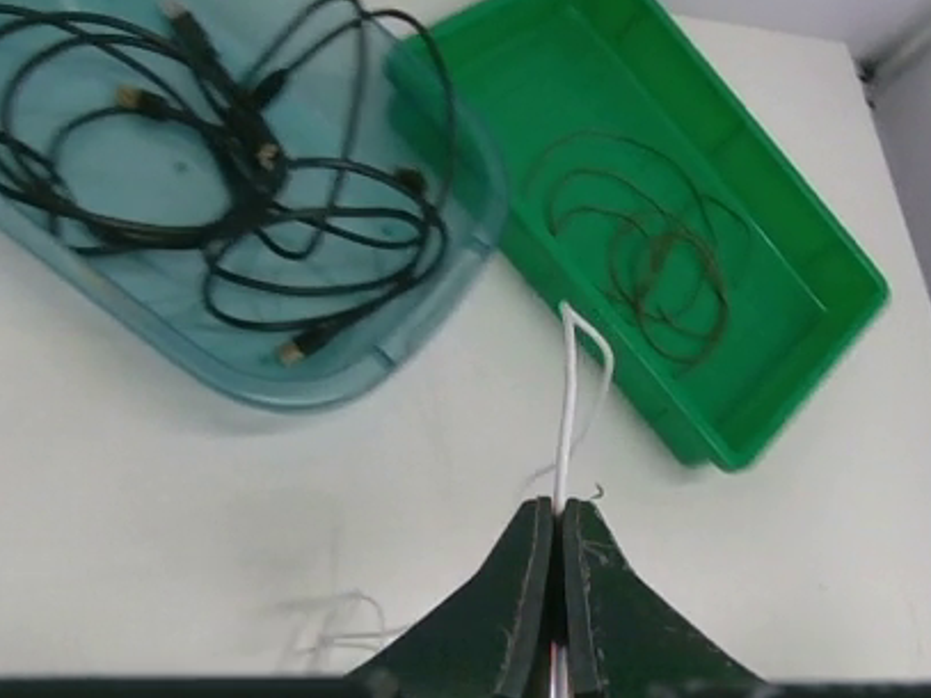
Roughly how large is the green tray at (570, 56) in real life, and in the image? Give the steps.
Real size ≈ 37.2 cm
Edge pixels: (479, 3), (804, 397)
Size in pixels = √((804 - 479)² + (397 - 3)²) = 511 px
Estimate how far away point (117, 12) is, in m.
0.57
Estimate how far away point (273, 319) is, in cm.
56.1
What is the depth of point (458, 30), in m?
0.63
